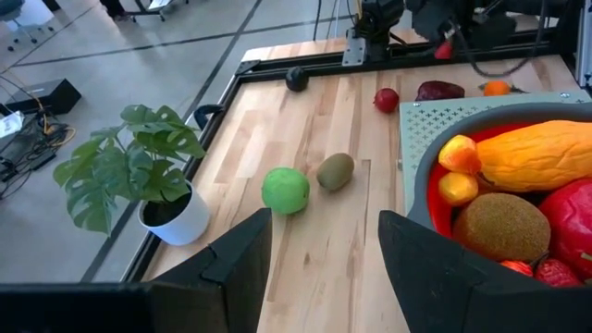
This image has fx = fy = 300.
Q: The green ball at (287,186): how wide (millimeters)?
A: 76 millimeters
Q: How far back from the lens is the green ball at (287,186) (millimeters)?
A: 467 millimeters
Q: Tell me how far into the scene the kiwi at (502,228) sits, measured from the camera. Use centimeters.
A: 20.8 centimeters
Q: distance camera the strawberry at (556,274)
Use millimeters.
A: 203 millimeters
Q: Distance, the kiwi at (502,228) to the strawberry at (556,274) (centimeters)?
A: 4.6 centimeters
